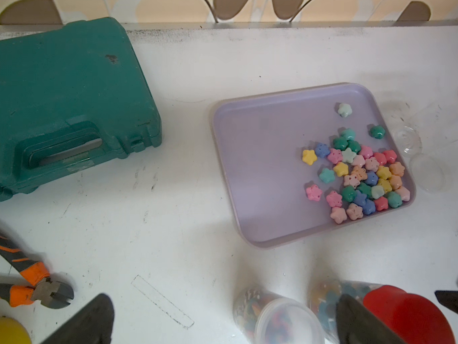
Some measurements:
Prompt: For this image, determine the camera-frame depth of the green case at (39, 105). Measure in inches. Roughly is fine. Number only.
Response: 11

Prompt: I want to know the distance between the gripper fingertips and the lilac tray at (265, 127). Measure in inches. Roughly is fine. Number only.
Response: 12

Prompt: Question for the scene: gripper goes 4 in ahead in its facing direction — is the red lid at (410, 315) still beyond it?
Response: no

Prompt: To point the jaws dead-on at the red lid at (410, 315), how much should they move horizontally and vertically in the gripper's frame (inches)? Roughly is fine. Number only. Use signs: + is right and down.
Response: (6, 4)

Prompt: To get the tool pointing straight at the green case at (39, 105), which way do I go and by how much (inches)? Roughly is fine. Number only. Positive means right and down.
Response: (-9, -2)

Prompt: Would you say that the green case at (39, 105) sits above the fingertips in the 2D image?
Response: yes

